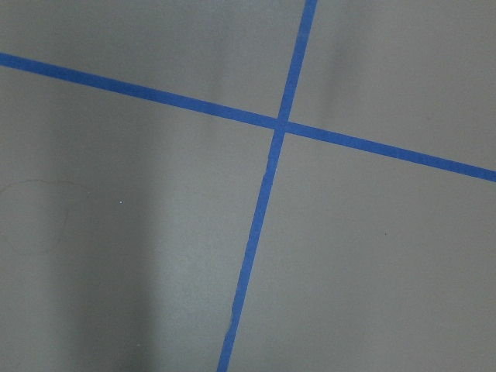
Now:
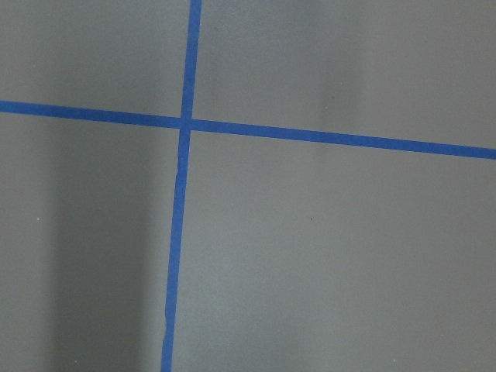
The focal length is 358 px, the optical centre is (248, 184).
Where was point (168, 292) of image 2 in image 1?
[238, 288]
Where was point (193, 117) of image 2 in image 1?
[289, 120]
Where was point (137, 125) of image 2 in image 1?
[233, 120]
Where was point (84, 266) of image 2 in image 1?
[159, 255]
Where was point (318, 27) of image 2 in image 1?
[426, 46]
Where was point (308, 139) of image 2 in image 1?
[397, 156]
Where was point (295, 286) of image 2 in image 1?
[359, 295]
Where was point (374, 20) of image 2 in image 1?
[480, 47]
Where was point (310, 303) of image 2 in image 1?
[370, 313]
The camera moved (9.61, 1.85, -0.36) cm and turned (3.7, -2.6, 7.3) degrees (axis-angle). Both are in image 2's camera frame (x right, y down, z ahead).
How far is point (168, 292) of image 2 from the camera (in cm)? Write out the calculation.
Match in image 1: (238, 288)
Lens distortion: small
Without the rotation = (238, 288) rotated by (-3.7, 2.6, -7.3) degrees = (269, 313)
Disparity in x = 269 - 168 = 101 px
Pixels from centre = 269 - 248 = 21 px
Depth = (focal length × move right - pixels from centre × move ahead) / disparity = (358 × 9.61 - 21 × (-0.36)) / 101 = (3440.38 - (-7.56)) / 101 = 3447.94 / 101 = 34.1 cm
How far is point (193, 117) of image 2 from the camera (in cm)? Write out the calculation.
Match in image 1: (289, 120)
Lens distortion: small
Without the rotation = (289, 120) rotated by (-3.7, 2.6, -7.3) degrees = (298, 138)
Disparity in x = 298 - 193 = 105 px
Pixels from centre = 298 - 248 = 50 px
Depth = (focal length × move right - pixels from centre × move ahead) / disparity = (358 × 9.61 - 50 × (-0.36)) / 105 = (3440.38 - (-18)) / 105 = 3458.38 / 105 = 32.9 cm
